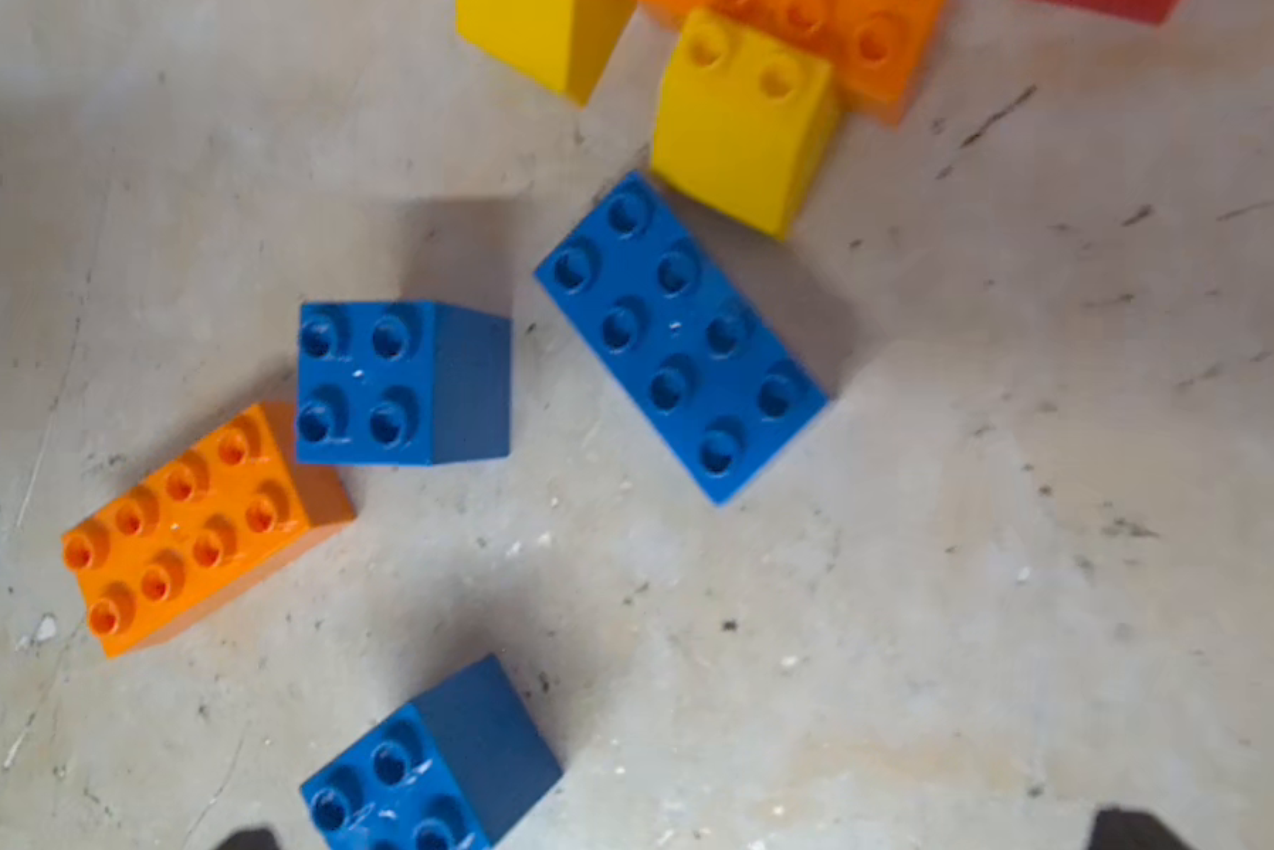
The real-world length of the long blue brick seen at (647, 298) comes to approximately 0.063 m.
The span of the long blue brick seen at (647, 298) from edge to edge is 0.031 m.
